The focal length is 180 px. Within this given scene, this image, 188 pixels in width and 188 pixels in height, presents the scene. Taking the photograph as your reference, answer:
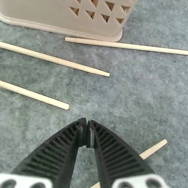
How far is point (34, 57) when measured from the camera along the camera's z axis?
0.184m

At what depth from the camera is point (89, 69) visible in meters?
0.185

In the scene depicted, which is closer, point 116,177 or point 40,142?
point 116,177

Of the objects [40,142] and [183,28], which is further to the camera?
[183,28]

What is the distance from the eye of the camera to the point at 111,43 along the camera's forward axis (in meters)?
0.194

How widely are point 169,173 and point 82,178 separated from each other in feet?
0.255

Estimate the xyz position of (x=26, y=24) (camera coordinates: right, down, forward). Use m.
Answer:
(-0.071, -0.073, 0.189)

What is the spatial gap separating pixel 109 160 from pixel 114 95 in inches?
3.73

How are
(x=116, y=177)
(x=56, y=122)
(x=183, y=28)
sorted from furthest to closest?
(x=183, y=28) → (x=56, y=122) → (x=116, y=177)

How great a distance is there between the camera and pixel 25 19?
0.615 feet

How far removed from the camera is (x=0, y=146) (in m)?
0.151

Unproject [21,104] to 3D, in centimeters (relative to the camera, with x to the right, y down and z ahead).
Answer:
(-6.7, 1.0, 16.6)

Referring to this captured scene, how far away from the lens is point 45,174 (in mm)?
81

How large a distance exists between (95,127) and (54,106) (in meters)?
0.063

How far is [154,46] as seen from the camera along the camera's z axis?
20.8cm

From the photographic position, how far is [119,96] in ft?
0.591

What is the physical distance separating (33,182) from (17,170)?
15 mm

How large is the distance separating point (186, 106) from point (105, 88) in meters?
0.088

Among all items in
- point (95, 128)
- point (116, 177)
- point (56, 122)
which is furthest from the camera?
point (56, 122)

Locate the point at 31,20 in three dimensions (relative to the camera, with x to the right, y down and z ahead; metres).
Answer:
(-0.065, -0.077, 0.187)

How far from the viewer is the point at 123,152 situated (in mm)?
96

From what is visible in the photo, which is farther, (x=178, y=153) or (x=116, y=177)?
(x=178, y=153)

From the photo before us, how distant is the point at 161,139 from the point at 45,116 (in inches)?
4.44
